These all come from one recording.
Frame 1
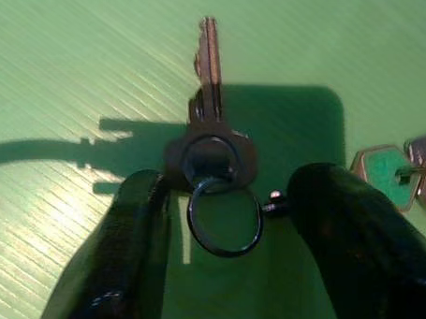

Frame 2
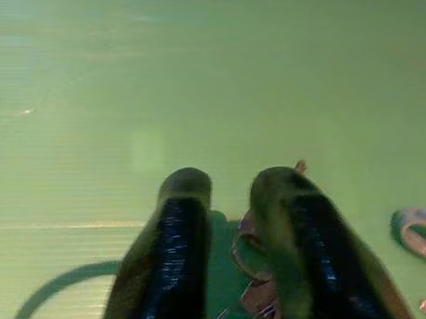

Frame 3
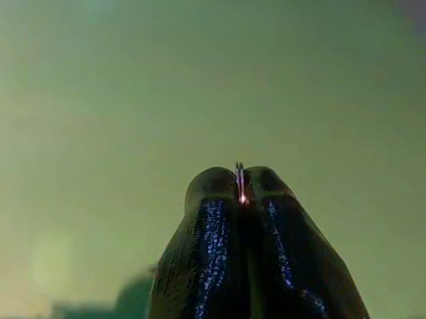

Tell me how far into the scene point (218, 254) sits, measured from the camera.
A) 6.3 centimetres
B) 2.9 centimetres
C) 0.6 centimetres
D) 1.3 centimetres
A

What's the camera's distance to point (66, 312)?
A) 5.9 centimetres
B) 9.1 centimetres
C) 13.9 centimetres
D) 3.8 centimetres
C

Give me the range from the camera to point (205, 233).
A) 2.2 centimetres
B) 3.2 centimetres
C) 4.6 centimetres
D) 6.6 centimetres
D

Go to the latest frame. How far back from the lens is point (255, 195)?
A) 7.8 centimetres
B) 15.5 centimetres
A

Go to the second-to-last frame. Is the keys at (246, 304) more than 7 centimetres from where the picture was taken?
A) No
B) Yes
B

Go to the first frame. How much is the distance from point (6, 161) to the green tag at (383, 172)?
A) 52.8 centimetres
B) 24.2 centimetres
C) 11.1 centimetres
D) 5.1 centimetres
C

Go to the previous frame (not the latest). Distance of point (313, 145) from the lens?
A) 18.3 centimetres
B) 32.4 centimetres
A

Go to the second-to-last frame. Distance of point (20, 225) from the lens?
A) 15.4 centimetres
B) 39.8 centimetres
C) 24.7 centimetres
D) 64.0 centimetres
A

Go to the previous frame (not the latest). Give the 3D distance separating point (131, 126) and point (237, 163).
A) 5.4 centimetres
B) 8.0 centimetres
A

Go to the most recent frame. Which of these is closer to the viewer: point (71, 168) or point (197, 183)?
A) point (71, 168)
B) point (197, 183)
B

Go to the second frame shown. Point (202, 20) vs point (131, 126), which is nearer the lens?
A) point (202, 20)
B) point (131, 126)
B

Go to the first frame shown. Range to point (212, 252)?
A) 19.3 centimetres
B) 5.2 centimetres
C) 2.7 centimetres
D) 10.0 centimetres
D

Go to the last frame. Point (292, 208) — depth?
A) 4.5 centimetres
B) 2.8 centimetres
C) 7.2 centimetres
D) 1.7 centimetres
C

